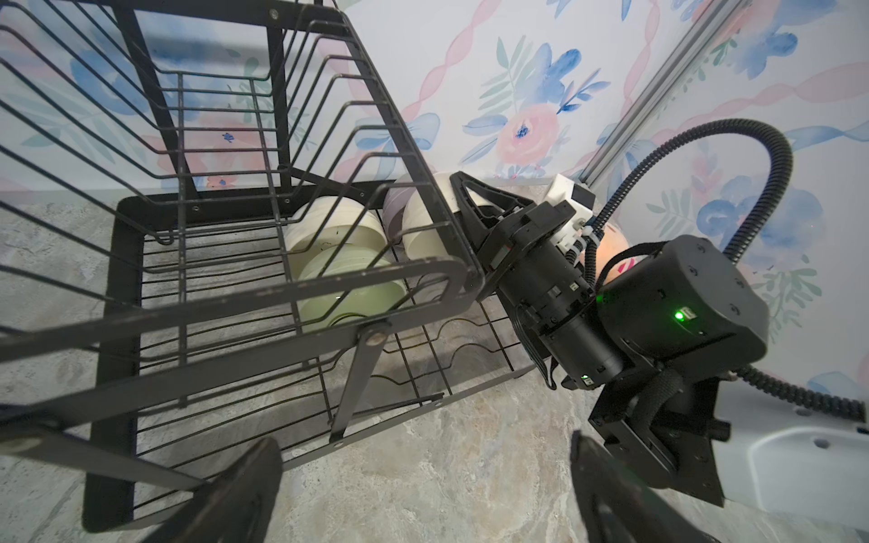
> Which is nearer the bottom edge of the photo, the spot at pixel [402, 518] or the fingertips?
the spot at pixel [402, 518]
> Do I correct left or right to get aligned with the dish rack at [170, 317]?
left
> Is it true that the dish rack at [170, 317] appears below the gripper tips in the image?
no
